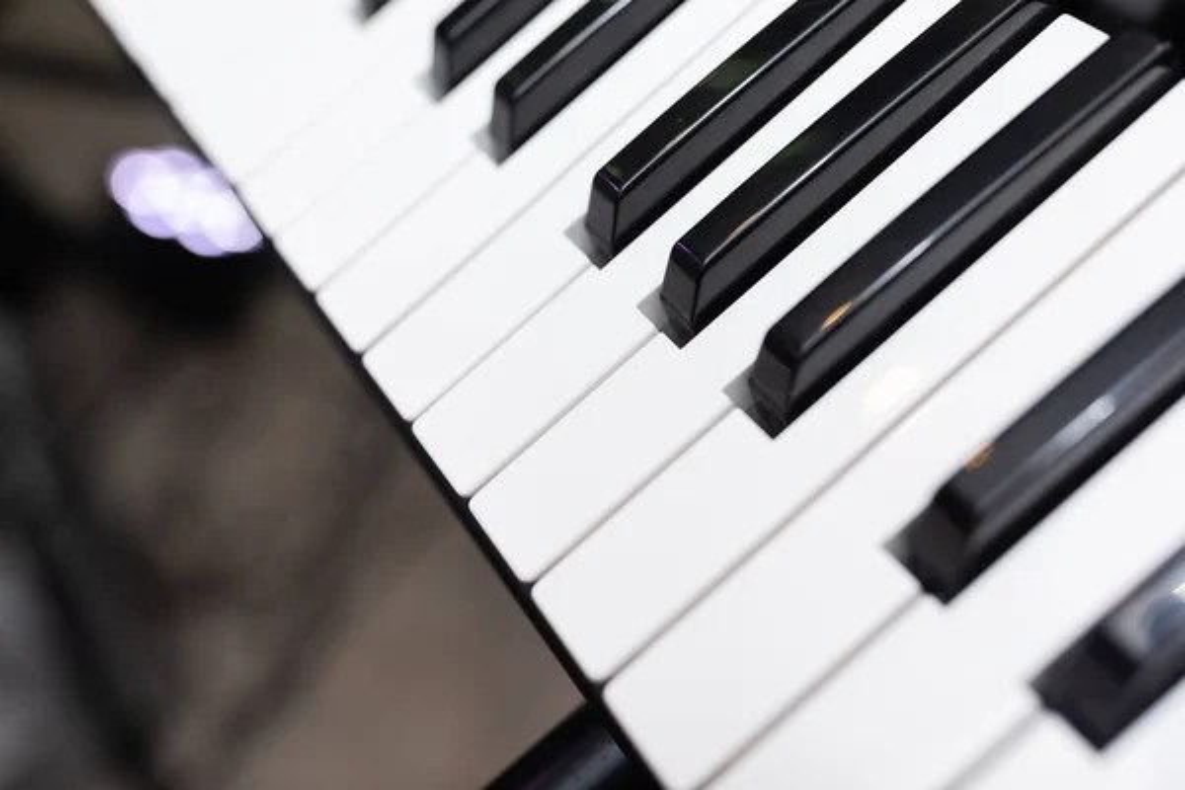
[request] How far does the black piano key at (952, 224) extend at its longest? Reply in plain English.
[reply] About 8.3 cm, I think.
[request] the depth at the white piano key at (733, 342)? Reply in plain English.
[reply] It's 26.9 cm away.
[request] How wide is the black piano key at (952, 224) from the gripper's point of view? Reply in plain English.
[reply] Looks like 1.2 cm.
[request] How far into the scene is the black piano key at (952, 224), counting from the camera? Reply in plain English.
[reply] The camera is 25.8 cm from the black piano key at (952, 224).
